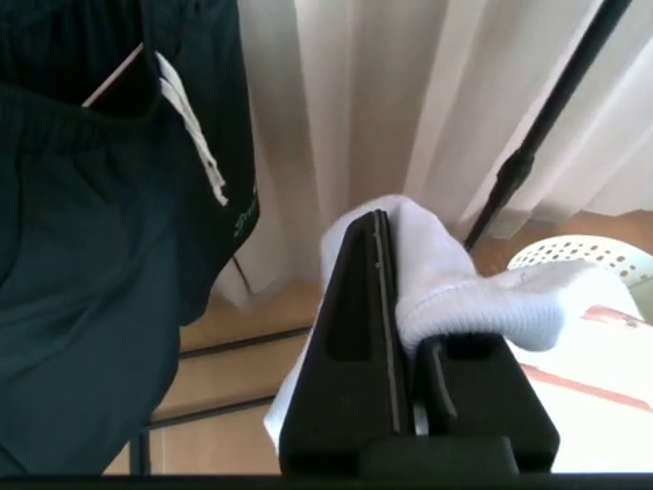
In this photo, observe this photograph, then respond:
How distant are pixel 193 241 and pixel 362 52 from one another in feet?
1.09

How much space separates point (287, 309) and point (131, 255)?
0.93 m

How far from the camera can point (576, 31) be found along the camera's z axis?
2.064 ft

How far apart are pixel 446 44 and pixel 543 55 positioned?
18.2 centimetres

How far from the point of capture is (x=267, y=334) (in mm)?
1265

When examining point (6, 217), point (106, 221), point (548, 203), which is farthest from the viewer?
point (548, 203)

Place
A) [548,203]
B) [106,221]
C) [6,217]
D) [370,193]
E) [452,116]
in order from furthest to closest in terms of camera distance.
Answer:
[548,203], [370,193], [452,116], [106,221], [6,217]

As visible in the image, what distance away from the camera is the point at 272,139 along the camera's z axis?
728 mm

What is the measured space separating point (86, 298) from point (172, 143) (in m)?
0.15

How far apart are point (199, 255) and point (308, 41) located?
0.987 ft

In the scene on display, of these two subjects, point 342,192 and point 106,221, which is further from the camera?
point 342,192

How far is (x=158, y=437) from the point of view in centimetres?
114.7

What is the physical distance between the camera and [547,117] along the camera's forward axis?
414 millimetres

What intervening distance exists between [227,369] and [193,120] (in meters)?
0.94

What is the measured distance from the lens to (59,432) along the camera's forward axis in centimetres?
41.4

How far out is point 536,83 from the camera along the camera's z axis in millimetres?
721

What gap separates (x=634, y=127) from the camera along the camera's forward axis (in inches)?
37.00

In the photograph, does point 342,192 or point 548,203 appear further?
point 548,203

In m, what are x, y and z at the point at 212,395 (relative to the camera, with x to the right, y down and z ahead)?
(-0.299, 0.399, 1.191)

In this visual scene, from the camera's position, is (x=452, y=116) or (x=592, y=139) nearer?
(x=452, y=116)

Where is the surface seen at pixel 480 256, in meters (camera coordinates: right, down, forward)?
(0.493, 0.036, 1.373)

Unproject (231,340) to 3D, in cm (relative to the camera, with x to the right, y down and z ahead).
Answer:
(-26.2, 26.8, 125.5)

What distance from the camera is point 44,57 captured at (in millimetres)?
331
